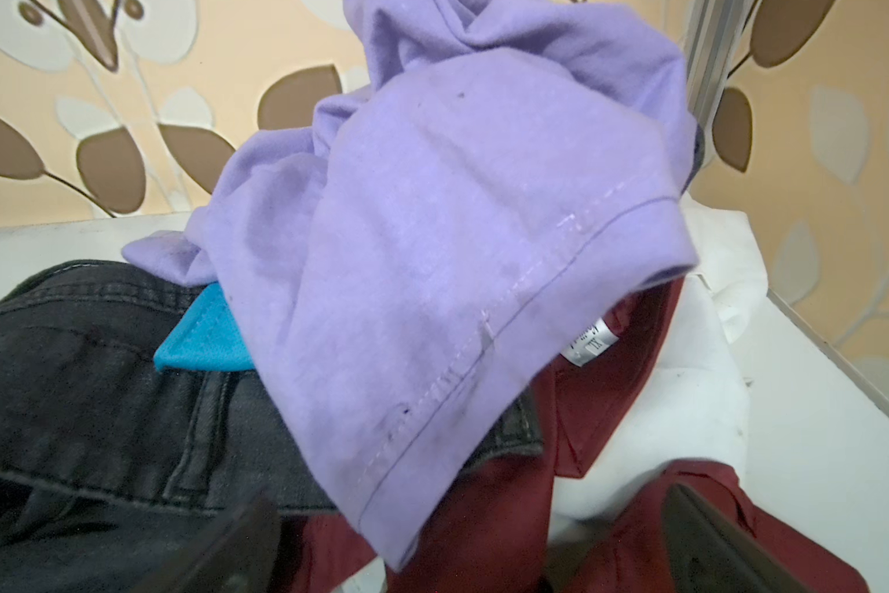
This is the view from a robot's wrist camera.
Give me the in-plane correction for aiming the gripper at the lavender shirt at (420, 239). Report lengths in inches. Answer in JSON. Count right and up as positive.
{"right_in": -0.5, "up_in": 1.7}
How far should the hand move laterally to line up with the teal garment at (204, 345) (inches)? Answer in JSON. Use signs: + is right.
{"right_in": -4.2}
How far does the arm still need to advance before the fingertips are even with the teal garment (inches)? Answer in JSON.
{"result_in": 2.8}
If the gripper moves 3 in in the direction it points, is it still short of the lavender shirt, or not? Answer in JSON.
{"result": false}
